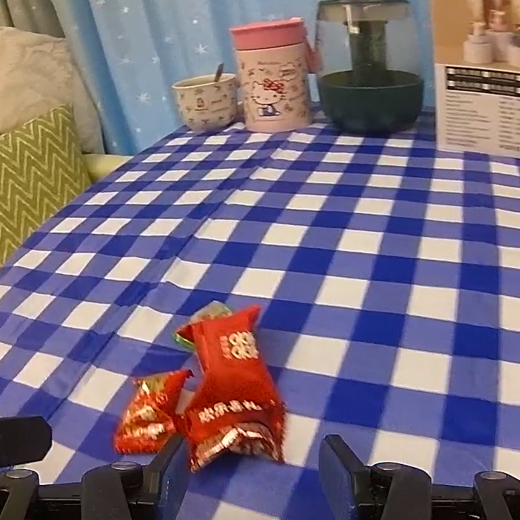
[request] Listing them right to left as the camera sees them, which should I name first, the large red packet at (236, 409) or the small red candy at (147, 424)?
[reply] the large red packet
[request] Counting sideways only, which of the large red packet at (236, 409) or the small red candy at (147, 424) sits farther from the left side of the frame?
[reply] the large red packet
